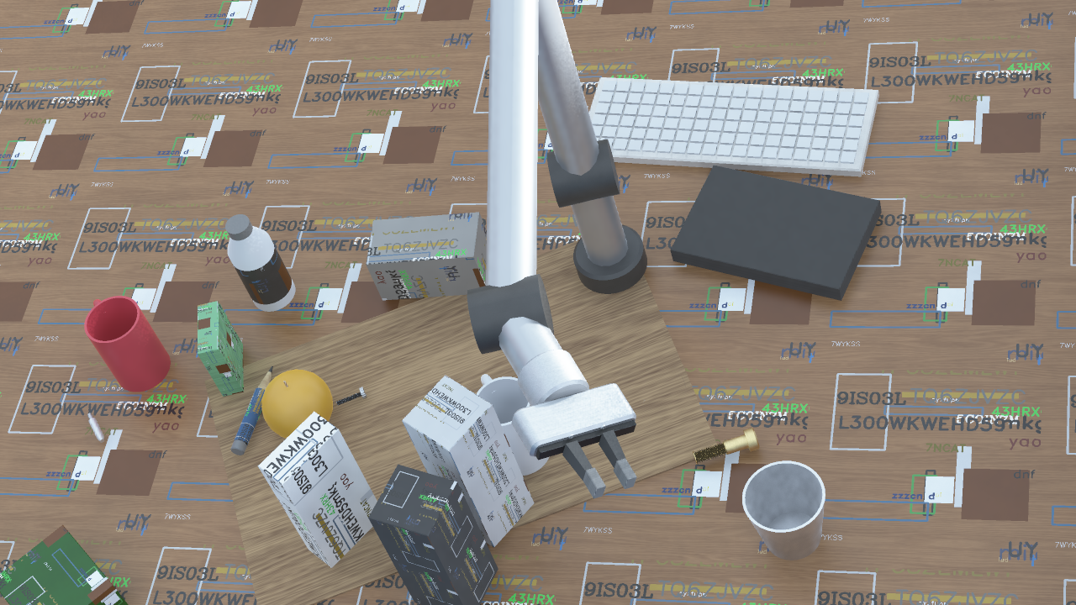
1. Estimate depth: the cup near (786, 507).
2.24m
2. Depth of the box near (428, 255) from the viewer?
2.48m
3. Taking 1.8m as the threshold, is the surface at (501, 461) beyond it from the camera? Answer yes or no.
yes
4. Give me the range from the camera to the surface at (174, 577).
2.38m
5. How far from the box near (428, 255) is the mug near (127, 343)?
0.37m
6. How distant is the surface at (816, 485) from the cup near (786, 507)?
0.07m
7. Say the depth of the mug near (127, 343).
2.48m
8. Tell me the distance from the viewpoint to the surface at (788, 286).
2.43m
